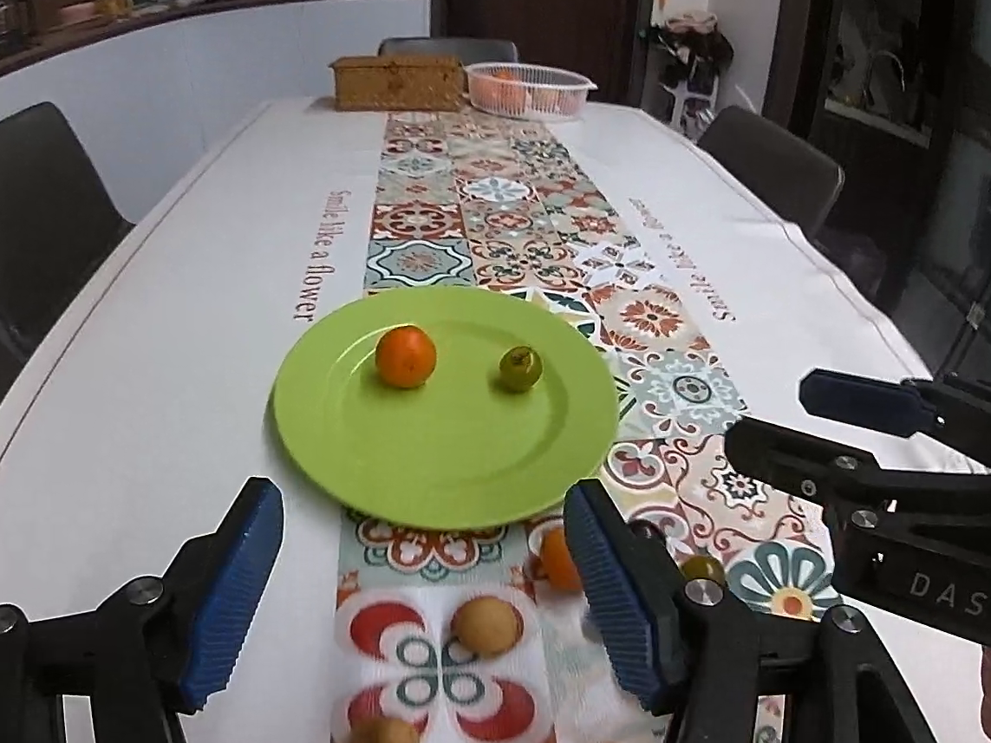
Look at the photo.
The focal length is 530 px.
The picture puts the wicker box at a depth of 0.95 m.
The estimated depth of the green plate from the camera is 0.32 m.
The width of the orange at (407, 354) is 0.04 m.
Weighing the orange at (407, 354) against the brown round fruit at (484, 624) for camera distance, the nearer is the brown round fruit.
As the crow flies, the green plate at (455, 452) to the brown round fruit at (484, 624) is 0.12 m.
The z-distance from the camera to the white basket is 0.90 m.
